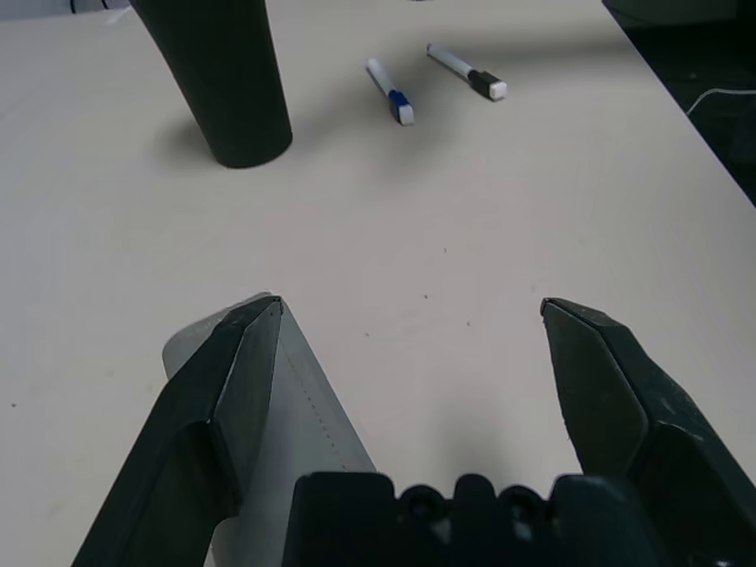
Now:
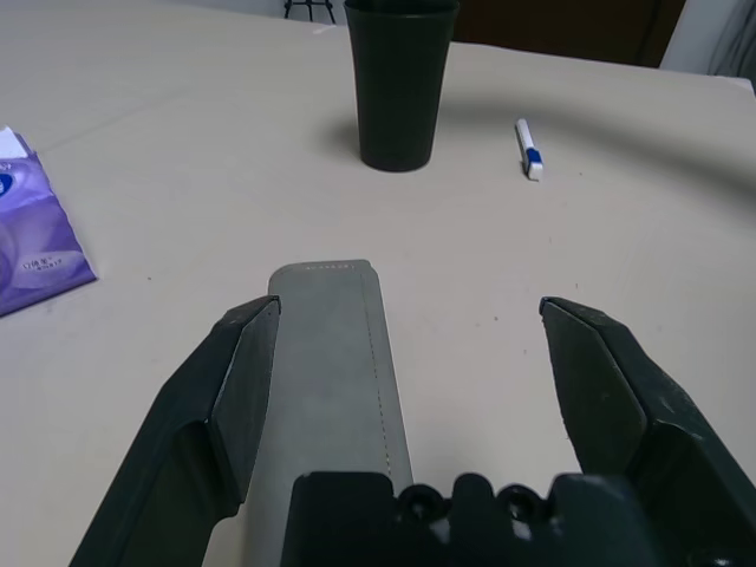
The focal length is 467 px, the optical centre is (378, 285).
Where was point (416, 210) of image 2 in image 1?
[300, 203]
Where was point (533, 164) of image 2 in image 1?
[401, 108]
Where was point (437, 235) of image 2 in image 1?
[332, 224]
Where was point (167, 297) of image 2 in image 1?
[49, 418]
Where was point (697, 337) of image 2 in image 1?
[620, 243]
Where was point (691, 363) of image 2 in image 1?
[625, 273]
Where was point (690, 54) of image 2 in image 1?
out of view
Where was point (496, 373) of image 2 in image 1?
[450, 361]
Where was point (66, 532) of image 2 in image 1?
out of view
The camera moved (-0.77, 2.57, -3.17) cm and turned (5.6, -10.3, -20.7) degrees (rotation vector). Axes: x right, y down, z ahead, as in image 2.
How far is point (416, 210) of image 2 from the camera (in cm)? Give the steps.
In image 1: (300, 203)
Lens distortion: small
With the camera's turn undone = (300, 203) rotated by (-5.6, 10.3, 20.7) degrees = (408, 242)
Disparity in y = 242 − 210 = 32 px
Pixels from centre = 242 − 285 = -43 px
Depth = (focal length × move down − pixels from centre × move ahead) ÷ disparity = (467 × 2.57 − (-43) × (-3.17)) ÷ 32 = (1200.19 − 136.31) ÷ 32 = 1063.88 ÷ 32 = 33.2 cm
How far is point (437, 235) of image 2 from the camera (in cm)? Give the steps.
In image 1: (332, 224)
Lens distortion: small
With the camera's turn undone = (332, 224) rotated by (-5.6, 10.3, 20.7) degrees = (431, 272)
Disparity in y = 272 − 235 = 37 px
Pixels from centre = 272 − 285 = -13 px
Depth = (focal length × move down − pixels from centre × move ahead) ÷ disparity = (467 × 2.57 − (-13) × (-3.17)) ÷ 37 = (1200.19 − 41.21) ÷ 37 = 1158.98 ÷ 37 = 31.3 cm
